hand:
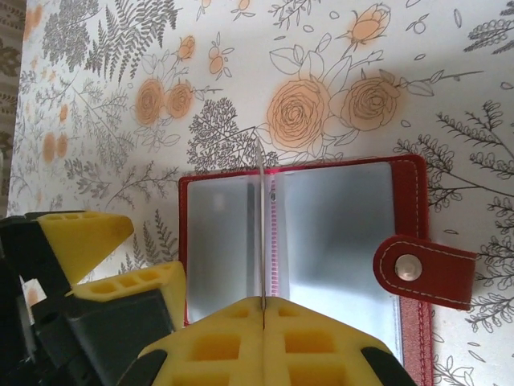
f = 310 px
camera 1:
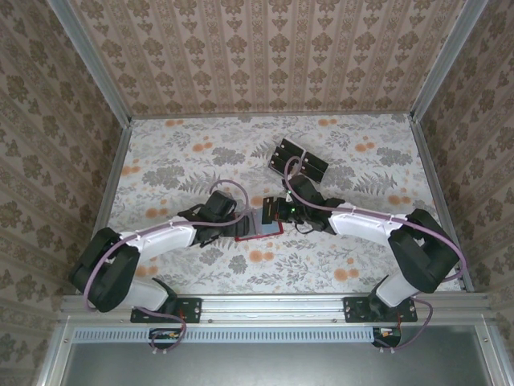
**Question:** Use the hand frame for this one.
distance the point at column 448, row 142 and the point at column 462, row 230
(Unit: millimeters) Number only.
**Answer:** 37

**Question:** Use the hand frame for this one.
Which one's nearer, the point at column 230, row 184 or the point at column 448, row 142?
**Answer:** point at column 448, row 142

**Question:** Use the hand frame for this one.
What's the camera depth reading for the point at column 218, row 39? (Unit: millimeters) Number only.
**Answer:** 217

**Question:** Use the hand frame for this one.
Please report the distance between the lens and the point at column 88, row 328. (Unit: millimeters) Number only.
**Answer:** 125

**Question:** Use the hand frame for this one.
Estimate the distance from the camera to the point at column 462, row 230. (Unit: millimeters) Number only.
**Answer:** 127

